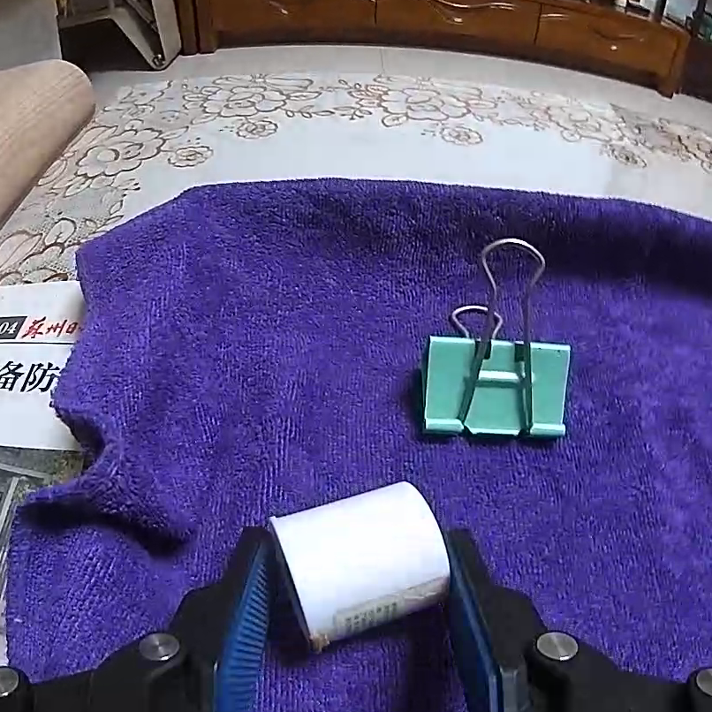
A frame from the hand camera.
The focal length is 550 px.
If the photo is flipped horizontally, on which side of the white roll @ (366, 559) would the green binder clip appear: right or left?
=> left
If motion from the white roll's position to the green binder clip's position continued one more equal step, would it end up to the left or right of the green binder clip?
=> right
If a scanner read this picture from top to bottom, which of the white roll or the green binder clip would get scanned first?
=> the green binder clip
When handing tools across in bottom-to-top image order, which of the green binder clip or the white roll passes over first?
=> the white roll
